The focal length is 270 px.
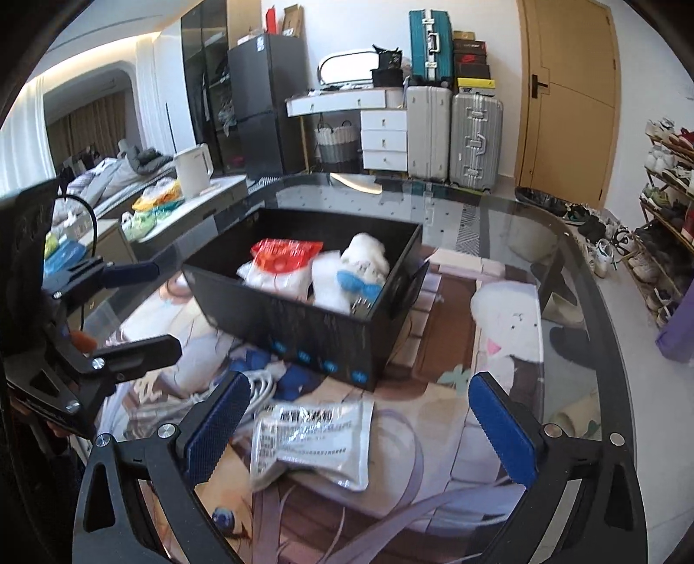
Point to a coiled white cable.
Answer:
(256, 386)

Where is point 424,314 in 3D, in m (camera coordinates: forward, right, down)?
(0.237, 0.059, 0.012)

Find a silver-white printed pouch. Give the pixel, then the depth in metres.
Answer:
[312, 438], 0.148 metres

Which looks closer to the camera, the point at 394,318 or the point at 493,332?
the point at 394,318

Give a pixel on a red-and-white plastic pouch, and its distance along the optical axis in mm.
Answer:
(282,260), 204 mm

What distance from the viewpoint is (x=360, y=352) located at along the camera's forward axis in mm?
151

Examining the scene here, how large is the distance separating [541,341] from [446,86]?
6.119 feet

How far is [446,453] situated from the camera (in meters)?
0.143

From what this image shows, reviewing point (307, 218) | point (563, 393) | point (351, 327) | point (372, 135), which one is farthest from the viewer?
point (372, 135)

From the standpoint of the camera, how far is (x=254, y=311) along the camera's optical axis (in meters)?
0.173

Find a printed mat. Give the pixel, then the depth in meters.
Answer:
(434, 347), 0.208 meters

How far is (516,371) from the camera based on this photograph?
7.22 inches

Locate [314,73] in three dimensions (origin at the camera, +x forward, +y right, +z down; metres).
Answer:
(1.743, -0.419, -2.065)

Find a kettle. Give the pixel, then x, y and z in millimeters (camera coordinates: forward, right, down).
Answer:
(193,169), at (888, -723, -568)

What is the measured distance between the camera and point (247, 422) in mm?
164

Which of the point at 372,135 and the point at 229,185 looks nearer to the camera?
the point at 229,185

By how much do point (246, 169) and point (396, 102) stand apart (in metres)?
1.586

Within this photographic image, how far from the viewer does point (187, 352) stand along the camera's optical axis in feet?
0.694

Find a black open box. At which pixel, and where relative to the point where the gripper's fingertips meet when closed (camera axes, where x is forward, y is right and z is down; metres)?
(304, 330), offset (0.032, -0.035, -0.018)

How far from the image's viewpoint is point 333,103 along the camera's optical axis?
158.9 centimetres

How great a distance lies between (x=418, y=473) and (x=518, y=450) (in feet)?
0.309

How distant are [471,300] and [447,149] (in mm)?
1735

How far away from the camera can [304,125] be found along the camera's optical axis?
195.9cm
